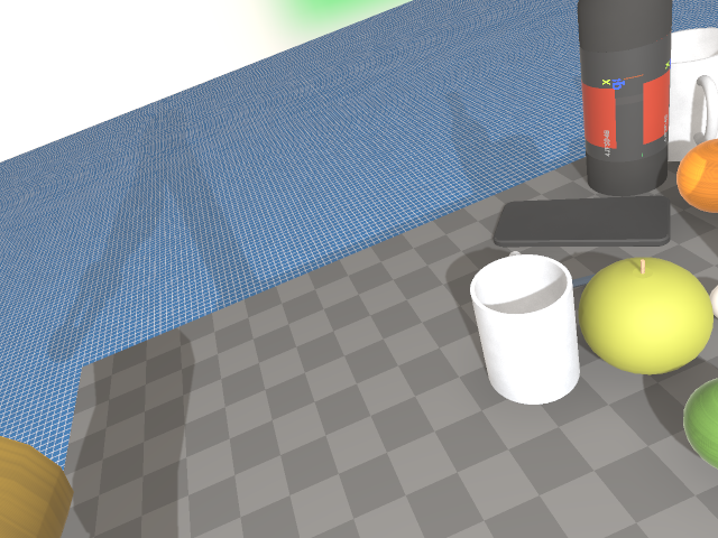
Q: What's the distance from my viewpoint to the phone at (586, 222) (inches)? Digits only.
A: 22.3
Q: How far away from the viewer does the mug at (528, 341) sit (inches)? Digits only.
A: 15.2
Q: How far away does the spot at (233, 520) sit from the point where this was shot (inches)? Digits only.
A: 16.2
Q: What's the z-distance of the spot at (611, 172) from the camera (inches)? Digits only.
A: 23.1
